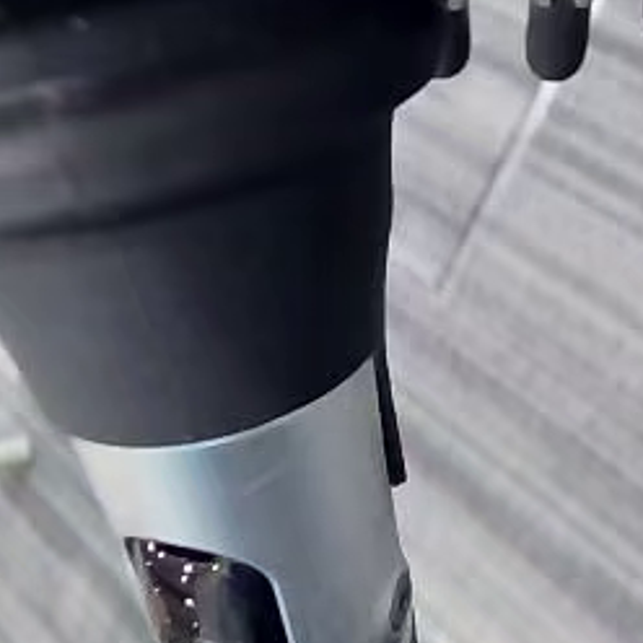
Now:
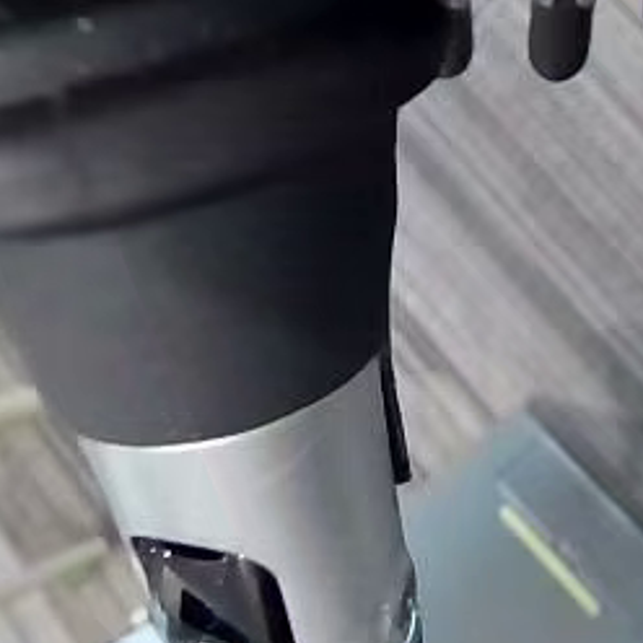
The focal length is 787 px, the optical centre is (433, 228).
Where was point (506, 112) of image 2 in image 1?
[507, 372]
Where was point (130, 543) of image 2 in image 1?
on the gripper
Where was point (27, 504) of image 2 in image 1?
out of view
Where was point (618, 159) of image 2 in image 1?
out of view
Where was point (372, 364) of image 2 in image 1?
on the gripper
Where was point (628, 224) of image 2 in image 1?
out of view
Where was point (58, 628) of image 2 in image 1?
out of view
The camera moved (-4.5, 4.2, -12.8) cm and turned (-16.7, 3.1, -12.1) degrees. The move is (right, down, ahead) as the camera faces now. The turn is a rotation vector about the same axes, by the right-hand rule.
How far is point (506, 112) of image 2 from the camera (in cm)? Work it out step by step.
Same point in image 1: (507, 372)
Lens distortion: small
Without the rotation = (507, 372) rotated by (16.7, -3.1, 12.1) degrees = (456, 150)
Disparity in x = 456 - 506 = -50 px
Pixels from centre = 456 - 433 = 23 px
Depth = (focal length * move right - pixels from centre * move ahead) / disparity = (787 * (-4.5) - 23 * (-12.8)) / (-50) = (-3541.5 - (-294.4)) / (-50) = -3247.1 / (-50) = 64.9 cm
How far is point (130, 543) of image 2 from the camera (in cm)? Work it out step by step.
Same point in image 1: it moves with the camera, so can't triangulate
Estimated depth ≈ 6.9 cm
